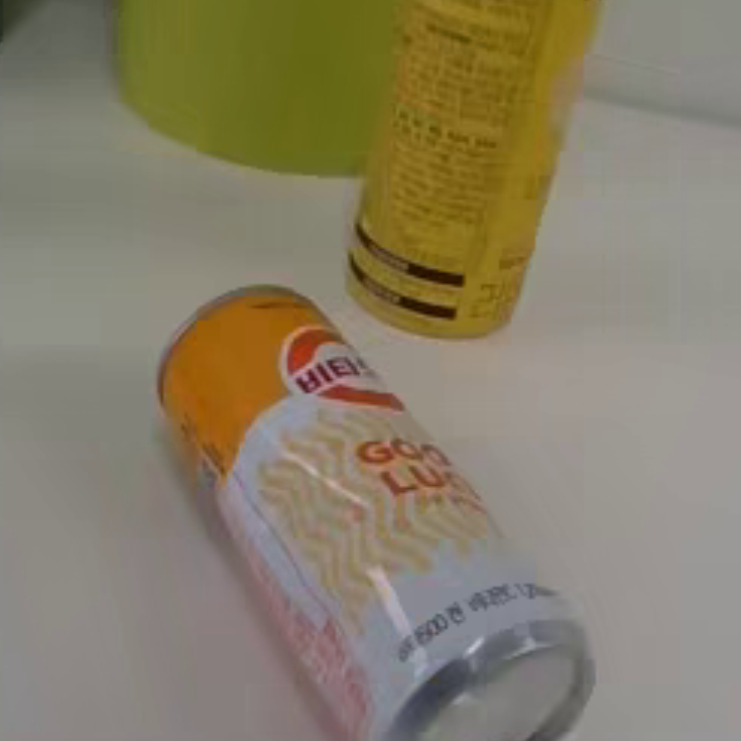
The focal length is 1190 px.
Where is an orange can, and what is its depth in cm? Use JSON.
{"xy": [400, 597], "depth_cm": 23.9}
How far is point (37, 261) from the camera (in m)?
0.415
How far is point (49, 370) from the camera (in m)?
0.363
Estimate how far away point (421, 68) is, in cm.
37.2
